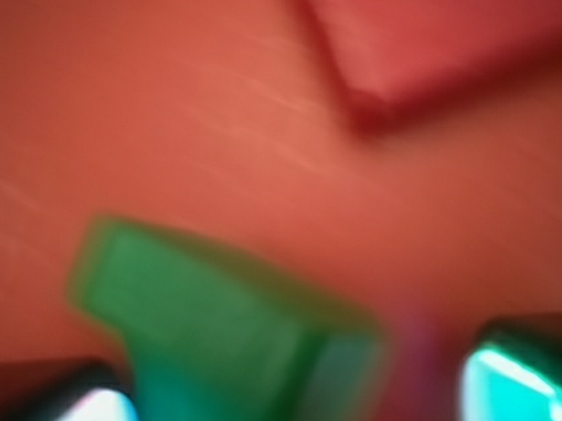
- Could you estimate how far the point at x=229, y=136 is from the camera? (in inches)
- 3.1 in.
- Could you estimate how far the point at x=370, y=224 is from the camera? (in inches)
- 3.0 in.
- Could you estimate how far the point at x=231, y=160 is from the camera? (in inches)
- 3.1 in.
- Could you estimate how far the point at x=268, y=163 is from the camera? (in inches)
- 3.1 in.
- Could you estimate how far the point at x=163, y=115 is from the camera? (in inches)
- 3.1 in.
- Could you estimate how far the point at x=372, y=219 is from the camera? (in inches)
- 3.0 in.
